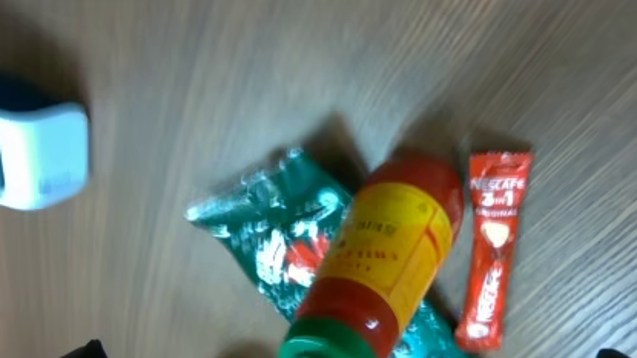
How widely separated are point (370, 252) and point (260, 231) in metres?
0.163

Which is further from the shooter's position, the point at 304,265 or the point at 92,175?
the point at 92,175

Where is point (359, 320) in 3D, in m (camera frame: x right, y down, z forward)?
(0.017, 0.058, 0.202)

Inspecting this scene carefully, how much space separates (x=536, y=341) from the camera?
0.331m

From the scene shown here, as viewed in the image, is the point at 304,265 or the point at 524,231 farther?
the point at 304,265

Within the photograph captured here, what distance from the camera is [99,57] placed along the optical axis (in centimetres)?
38.2

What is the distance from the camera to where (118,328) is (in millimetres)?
572

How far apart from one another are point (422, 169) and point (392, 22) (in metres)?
0.083

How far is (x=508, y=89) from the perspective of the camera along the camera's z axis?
10.30 inches

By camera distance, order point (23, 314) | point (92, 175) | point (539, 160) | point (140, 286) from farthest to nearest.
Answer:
point (23, 314), point (140, 286), point (92, 175), point (539, 160)

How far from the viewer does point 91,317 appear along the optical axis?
1.932 ft

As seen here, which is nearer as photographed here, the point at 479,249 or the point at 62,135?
the point at 479,249

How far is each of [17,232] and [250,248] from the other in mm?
331

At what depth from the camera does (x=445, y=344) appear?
0.348 metres

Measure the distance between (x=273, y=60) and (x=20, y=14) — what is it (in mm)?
222

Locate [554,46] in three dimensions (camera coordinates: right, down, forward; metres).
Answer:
(0.118, -0.066, 0.242)

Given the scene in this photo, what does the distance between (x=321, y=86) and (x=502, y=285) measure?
168 mm

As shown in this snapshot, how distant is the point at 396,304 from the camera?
8.47 inches

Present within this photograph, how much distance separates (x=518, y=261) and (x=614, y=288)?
0.188 feet

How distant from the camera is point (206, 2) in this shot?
1.045ft

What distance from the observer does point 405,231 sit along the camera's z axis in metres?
0.236

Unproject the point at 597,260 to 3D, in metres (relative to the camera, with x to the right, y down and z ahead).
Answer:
(0.166, 0.048, 0.284)

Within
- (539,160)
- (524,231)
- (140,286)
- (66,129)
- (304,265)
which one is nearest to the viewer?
(539,160)
